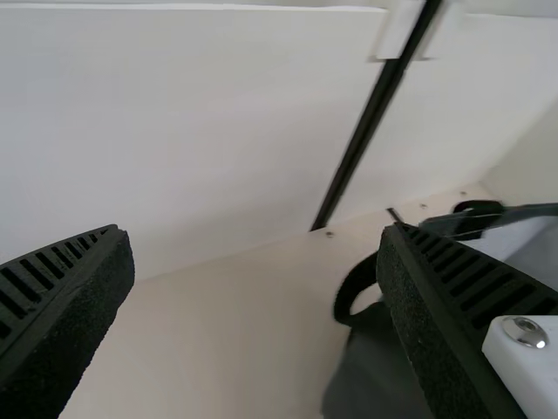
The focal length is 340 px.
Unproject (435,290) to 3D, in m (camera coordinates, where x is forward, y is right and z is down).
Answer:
(0.082, 0.038, 0.021)

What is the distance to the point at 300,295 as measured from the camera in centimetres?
56.6

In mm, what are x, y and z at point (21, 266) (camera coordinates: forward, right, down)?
(86, -66, 16)

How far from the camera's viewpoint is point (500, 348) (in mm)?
62

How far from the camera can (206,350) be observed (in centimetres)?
48.2

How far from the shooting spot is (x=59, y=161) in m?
0.32

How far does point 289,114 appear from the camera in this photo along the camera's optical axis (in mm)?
394

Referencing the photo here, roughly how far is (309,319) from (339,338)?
5.5 cm

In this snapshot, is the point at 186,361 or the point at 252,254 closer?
the point at 186,361

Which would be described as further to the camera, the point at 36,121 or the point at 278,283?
the point at 278,283

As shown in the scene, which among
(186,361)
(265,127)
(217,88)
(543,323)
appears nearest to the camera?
(543,323)

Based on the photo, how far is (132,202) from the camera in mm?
397

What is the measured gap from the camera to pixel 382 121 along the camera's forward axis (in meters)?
0.48

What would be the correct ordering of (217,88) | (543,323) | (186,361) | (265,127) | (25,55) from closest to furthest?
(543,323), (25,55), (217,88), (265,127), (186,361)

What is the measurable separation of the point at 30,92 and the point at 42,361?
0.873 feet

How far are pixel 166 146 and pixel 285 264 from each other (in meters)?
0.32

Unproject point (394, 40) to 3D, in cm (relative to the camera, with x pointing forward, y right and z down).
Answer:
(36.6, 12.5, -17.7)

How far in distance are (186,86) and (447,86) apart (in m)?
0.37

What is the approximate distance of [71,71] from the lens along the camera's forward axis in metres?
0.26

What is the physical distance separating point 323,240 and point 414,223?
220 mm

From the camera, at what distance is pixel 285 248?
619mm

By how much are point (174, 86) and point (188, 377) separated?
1.222ft
